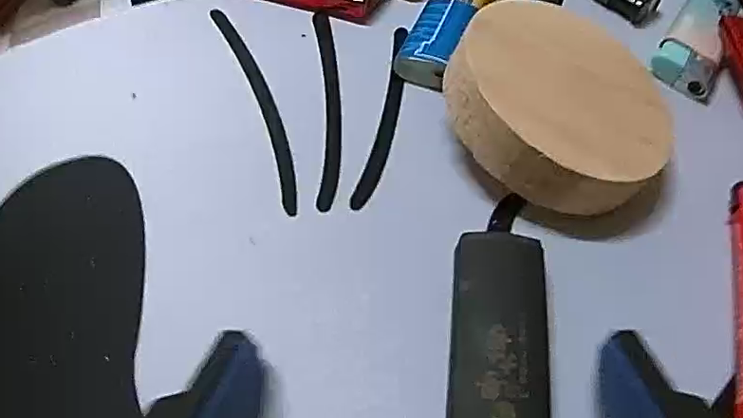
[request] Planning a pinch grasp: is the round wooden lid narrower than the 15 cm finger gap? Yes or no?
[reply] Yes.
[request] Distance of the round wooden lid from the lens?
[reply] Approx. 14.5 cm.
